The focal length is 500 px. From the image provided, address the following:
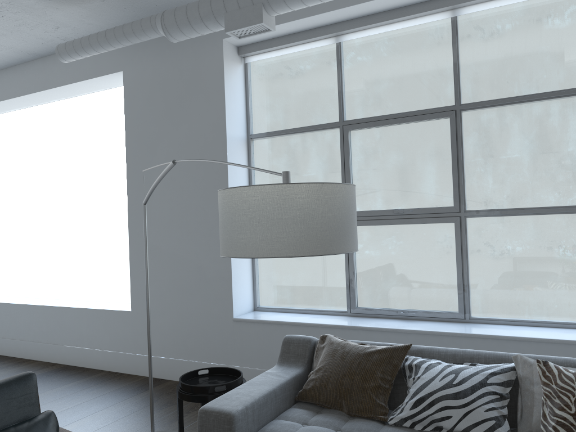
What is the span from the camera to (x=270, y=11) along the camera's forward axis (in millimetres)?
3244

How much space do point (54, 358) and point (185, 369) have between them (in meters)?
1.74

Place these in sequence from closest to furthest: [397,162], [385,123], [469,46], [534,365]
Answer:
[534,365] → [385,123] → [397,162] → [469,46]

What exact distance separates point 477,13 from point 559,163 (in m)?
6.43

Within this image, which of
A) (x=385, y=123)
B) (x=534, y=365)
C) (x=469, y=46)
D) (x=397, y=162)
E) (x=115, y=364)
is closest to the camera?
(x=534, y=365)

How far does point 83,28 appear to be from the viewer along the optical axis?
4.59 meters

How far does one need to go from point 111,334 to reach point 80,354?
0.48m

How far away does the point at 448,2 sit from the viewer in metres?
3.54

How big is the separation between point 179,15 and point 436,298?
1655 cm

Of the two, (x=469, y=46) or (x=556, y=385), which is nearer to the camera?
(x=556, y=385)

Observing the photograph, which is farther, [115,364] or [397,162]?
[397,162]

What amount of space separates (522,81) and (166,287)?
60.2 feet

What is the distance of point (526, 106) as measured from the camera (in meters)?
17.8

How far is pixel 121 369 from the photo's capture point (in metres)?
4.75

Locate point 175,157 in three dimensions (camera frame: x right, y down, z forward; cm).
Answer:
(-100, -52, 444)

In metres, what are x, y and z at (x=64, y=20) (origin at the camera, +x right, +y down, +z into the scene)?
(-1.97, -1.72, 4.39)

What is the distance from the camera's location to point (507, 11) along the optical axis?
62.0ft

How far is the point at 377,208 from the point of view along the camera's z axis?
57.0 feet

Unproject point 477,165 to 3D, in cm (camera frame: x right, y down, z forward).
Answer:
(715, -190, 1883)

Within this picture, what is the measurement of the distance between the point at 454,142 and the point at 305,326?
177cm

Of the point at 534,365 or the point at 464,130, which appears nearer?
the point at 534,365

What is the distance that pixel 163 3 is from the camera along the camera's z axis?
13.6 ft

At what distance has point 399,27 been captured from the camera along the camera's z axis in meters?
3.79
